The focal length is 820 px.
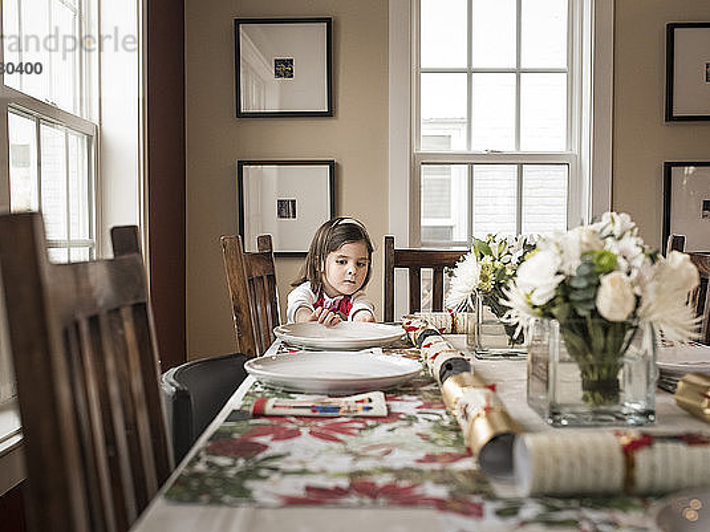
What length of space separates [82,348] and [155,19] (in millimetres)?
2560

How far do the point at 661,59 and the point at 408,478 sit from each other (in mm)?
3347

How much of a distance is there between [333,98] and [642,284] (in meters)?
2.80

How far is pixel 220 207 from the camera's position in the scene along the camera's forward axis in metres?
3.68

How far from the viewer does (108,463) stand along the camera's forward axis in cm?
93

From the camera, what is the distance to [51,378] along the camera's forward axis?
764 mm

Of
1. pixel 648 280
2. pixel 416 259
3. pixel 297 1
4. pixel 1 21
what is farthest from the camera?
pixel 297 1

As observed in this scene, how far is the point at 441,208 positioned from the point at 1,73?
2160 mm

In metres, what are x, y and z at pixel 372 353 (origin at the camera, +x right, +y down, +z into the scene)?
(0.04, 0.19, 1.73)

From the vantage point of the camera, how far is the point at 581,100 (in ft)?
12.3

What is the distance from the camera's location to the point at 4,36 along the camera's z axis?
219 cm

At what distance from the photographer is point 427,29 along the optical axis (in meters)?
3.75

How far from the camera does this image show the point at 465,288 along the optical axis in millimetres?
1642

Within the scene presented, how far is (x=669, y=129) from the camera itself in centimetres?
370

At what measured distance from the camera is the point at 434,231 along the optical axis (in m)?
3.78

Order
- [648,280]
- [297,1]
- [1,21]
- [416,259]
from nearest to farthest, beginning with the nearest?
1. [648,280]
2. [1,21]
3. [416,259]
4. [297,1]

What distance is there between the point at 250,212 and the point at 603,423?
278cm

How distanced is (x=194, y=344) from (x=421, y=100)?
1531 millimetres

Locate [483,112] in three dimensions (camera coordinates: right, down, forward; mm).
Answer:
(595, -712, 3781)

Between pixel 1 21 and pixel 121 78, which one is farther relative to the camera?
pixel 121 78

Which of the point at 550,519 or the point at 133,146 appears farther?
the point at 133,146

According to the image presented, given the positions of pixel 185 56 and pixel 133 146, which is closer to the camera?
pixel 133 146

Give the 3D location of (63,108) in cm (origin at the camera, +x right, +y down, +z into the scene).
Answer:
(-99, -54, 275)
